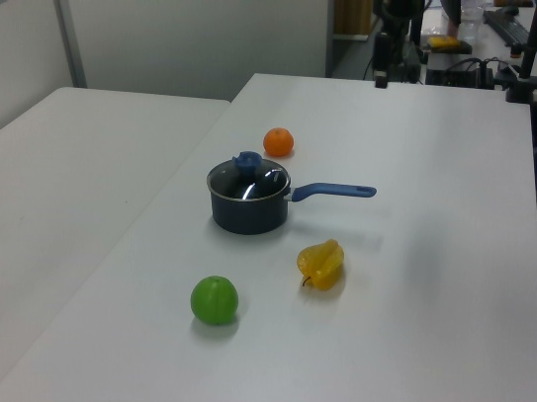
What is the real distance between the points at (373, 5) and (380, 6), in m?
0.019
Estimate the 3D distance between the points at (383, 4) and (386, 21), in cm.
2.7
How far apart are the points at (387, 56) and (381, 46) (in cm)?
1.8
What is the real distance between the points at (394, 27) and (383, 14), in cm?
2.7
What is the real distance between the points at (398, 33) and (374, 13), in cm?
5.1
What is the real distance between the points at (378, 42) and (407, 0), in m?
0.075
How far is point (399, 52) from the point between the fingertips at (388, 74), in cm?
4.9
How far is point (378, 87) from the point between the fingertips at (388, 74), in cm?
5.0
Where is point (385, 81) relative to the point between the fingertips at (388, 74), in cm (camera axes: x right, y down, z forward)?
-1.7, 2.4, -4.5
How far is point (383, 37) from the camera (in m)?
0.956
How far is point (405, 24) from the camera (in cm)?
100.3
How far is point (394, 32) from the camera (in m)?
0.973
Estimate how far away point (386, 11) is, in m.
0.958
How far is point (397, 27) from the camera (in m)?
0.981
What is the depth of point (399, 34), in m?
0.988
